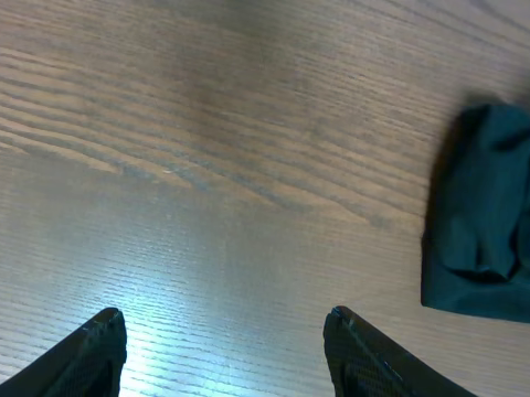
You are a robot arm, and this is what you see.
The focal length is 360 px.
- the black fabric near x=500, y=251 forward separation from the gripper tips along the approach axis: 0.182 metres
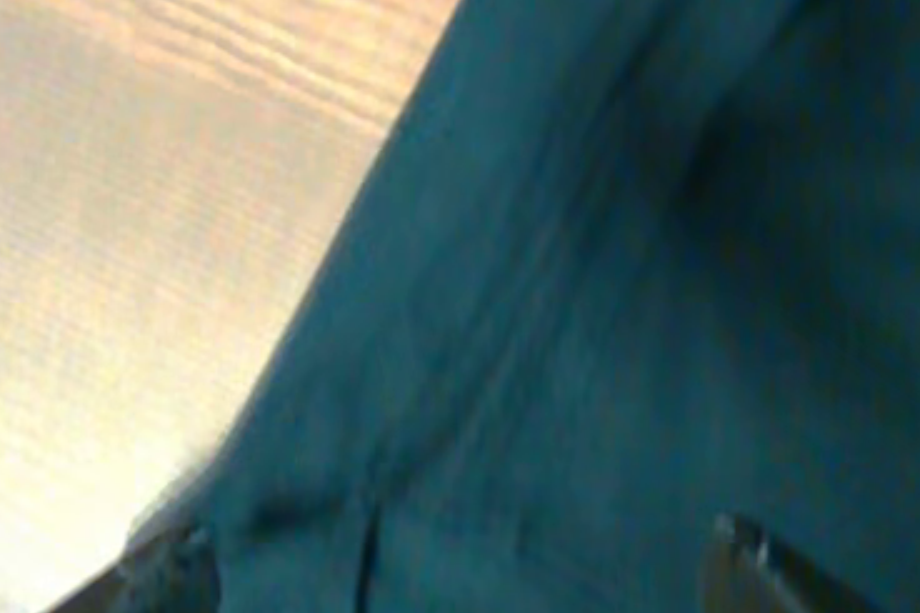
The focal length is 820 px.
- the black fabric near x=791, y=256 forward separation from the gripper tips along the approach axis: 0.143 metres
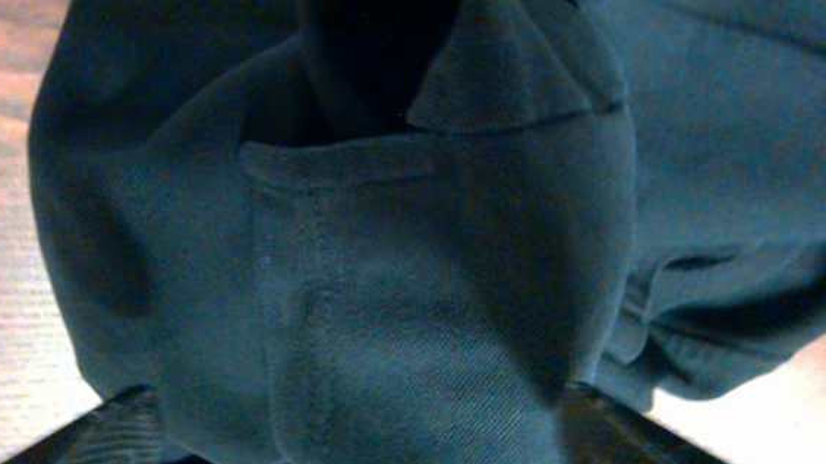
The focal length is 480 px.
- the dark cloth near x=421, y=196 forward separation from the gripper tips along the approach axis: 0.019 metres
